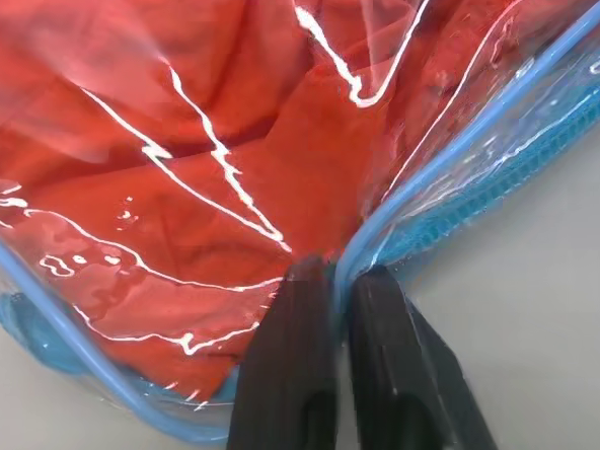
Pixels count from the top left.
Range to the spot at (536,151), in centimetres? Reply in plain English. Relative to the camera, the spot at (536,151) sits at a depth of 9.7 centimetres.
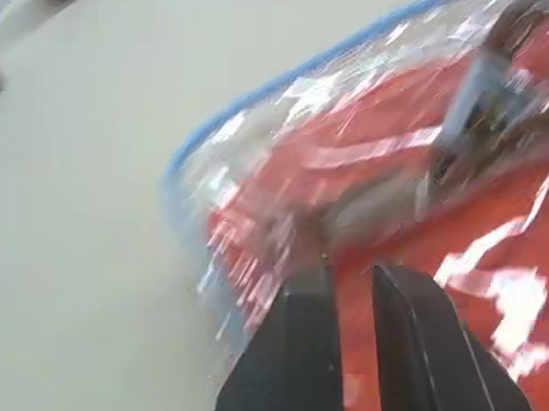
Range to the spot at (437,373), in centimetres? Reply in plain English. Relative to the camera, the spot at (437,373) sits at a depth of 6.2 centimetres.
